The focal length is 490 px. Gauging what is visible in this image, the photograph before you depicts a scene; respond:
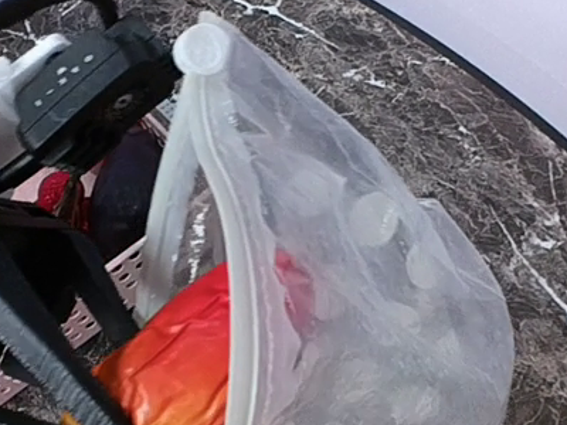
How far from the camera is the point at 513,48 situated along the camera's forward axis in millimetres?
438

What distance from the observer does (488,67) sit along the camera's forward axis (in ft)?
1.57

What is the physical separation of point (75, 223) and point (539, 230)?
376mm

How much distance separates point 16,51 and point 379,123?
46.0cm

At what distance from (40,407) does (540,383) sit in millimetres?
388

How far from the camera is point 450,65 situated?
1.558 feet

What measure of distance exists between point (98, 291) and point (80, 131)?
60mm

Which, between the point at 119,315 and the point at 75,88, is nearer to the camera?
the point at 75,88

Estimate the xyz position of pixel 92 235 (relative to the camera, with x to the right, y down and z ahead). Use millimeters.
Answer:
(-139, 16, 335)

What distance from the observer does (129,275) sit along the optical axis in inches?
12.47

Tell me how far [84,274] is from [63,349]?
58 mm

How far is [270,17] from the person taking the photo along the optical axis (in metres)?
0.52

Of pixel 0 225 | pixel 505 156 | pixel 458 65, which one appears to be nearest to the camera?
pixel 0 225

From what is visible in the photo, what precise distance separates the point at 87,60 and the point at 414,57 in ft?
1.37

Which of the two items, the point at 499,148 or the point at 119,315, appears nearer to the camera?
the point at 119,315

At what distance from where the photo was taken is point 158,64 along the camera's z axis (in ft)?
0.46

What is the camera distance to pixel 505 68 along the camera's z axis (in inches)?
18.22

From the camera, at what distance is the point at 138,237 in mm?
327

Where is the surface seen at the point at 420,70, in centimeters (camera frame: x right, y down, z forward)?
(14.2, -14.5, 47.3)

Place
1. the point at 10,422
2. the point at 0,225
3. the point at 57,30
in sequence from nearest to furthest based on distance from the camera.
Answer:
the point at 10,422 → the point at 0,225 → the point at 57,30

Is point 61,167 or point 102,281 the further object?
point 102,281

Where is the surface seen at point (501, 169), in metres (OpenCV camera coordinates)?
(0.198, -0.041, 0.412)

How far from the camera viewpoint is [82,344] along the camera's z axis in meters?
0.35
